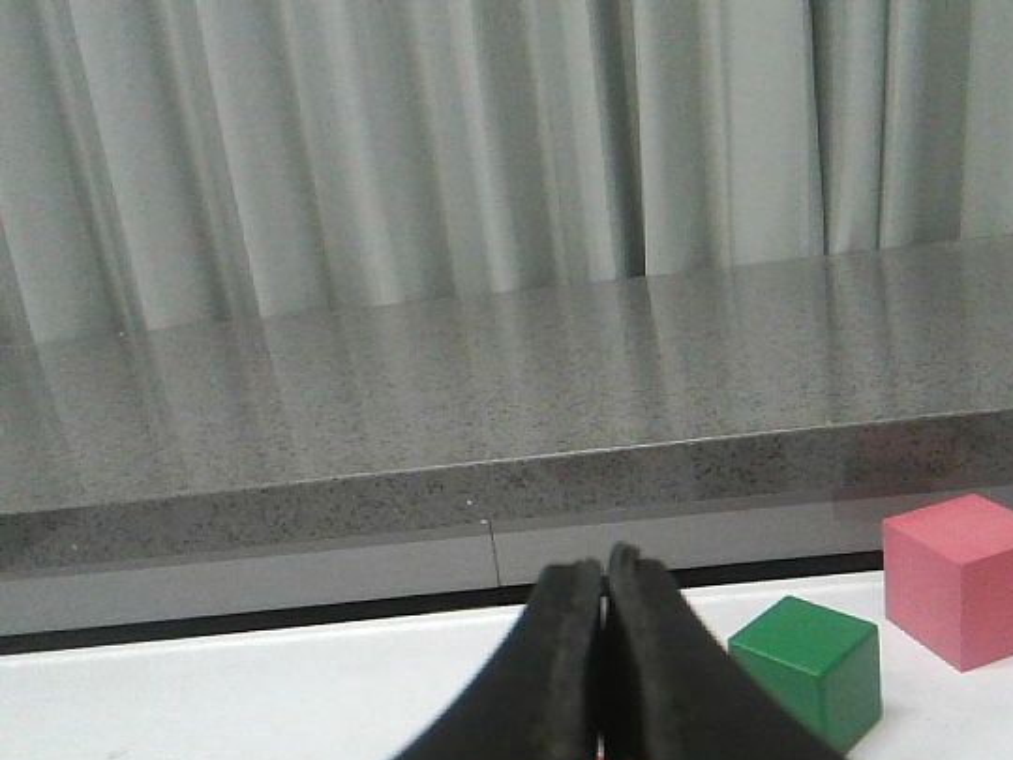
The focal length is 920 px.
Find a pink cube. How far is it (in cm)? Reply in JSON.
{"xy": [972, 571], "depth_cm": 44.6}
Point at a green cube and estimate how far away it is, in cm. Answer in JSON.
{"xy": [815, 655], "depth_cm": 40.3}
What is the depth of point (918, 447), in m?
0.535
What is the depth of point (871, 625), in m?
0.418
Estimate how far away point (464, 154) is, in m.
1.118
